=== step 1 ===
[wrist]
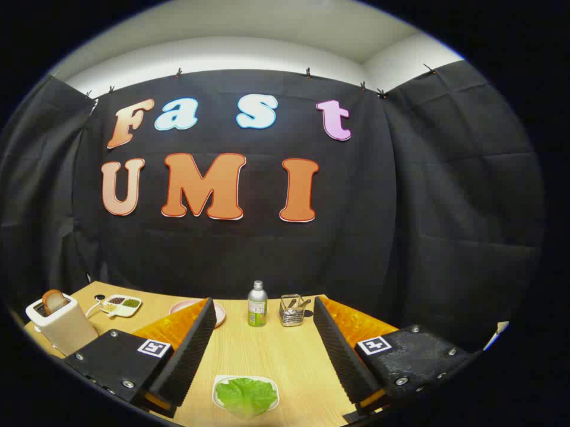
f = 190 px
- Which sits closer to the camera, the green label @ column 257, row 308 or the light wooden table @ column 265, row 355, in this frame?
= light wooden table
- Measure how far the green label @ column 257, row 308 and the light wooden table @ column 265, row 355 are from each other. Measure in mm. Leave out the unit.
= 173
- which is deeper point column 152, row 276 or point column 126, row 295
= point column 152, row 276
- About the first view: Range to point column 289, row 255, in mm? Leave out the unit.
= 807
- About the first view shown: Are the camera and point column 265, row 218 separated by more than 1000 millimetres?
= No.
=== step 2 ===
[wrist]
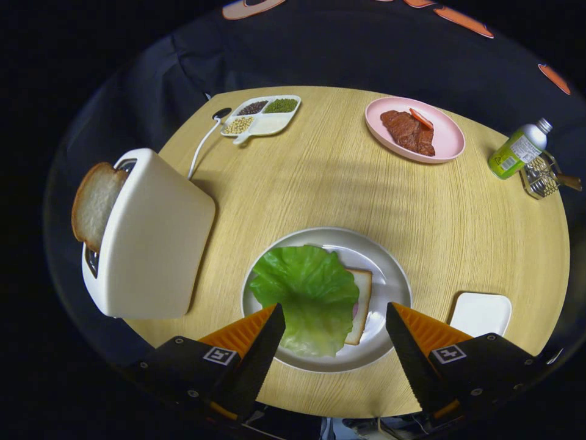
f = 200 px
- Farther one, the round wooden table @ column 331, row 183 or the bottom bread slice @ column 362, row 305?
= round wooden table
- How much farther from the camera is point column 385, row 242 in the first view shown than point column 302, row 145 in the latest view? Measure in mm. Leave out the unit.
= 502
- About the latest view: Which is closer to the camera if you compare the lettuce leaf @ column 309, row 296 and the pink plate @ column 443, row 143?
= lettuce leaf
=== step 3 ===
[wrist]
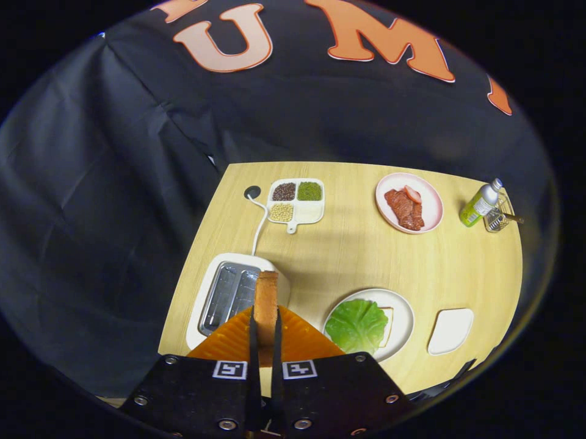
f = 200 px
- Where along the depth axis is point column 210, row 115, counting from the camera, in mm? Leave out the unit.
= 689
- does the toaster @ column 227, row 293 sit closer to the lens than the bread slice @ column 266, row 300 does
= No.
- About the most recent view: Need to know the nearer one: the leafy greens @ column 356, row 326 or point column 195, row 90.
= leafy greens @ column 356, row 326
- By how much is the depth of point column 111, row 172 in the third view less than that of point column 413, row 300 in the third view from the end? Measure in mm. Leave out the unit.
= 120
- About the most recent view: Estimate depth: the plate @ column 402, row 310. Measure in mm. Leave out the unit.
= 334
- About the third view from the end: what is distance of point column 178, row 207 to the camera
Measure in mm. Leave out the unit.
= 728
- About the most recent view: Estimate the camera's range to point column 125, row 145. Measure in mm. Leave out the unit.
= 526
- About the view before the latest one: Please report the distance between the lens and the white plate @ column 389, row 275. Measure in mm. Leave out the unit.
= 209
